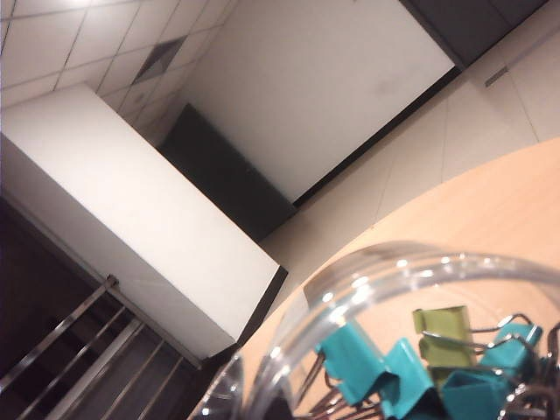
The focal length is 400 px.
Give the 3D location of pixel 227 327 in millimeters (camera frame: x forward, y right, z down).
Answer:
(2876, -437, 843)

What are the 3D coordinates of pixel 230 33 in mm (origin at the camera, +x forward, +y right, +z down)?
(3444, -491, -1533)

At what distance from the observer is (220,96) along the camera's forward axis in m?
3.772

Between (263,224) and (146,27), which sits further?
(263,224)

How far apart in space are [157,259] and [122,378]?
0.987m

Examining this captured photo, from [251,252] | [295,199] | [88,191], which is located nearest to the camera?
[88,191]

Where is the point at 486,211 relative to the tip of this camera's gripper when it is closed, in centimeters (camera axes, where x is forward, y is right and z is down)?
(31.6, 21.4, -3.8)

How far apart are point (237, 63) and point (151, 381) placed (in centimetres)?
272.6

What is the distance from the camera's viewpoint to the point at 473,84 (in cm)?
314.2

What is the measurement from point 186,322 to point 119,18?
201.6 cm

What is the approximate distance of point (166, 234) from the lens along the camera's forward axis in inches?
108.67

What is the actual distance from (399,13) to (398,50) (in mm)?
273

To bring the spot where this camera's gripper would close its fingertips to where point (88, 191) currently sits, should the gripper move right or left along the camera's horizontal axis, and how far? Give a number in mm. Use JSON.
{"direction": "left", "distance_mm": 1201}

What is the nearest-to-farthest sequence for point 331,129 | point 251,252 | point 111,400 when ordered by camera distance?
point 111,400
point 251,252
point 331,129

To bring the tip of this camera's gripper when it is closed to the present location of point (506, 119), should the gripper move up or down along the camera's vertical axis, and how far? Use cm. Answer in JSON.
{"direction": "up", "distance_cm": 54.4}

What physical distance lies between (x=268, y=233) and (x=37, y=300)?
2504mm

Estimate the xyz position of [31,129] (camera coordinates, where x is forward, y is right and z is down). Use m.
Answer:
(2.287, -1.464, -0.466)

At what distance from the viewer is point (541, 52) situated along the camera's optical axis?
2.536 m

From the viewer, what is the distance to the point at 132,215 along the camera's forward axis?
260.4 cm

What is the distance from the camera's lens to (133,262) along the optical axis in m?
2.599

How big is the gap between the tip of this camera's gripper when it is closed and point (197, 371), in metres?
3.459

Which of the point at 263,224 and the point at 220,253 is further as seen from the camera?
the point at 263,224

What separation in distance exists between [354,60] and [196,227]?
6.309 ft

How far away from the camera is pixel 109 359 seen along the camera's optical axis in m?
2.816

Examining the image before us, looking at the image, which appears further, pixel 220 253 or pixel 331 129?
pixel 331 129

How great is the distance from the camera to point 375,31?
323.0cm

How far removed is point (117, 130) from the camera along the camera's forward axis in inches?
107.03
